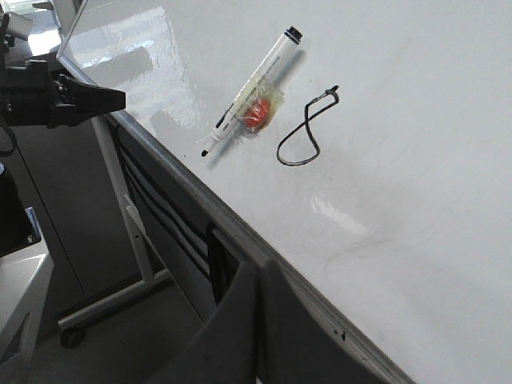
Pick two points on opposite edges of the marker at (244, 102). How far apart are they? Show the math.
Real size ≈ 14.3 cm
Edges: (207, 154), (298, 31)
Apparent size = √((298 − 207)² + (154 − 31)²) = 153 px
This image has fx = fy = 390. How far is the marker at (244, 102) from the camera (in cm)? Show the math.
Depth = focal length × real size ÷ apparent size = 390 × 14.3 ÷ 153 = 36.5 cm
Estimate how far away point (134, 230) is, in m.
1.237
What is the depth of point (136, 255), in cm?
130.4
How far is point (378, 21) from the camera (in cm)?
29.3
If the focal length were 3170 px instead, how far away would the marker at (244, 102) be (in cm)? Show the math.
Depth = focal length × real size ÷ apparent size = 3170 × 14.3 ÷ 153 = 296.3 cm
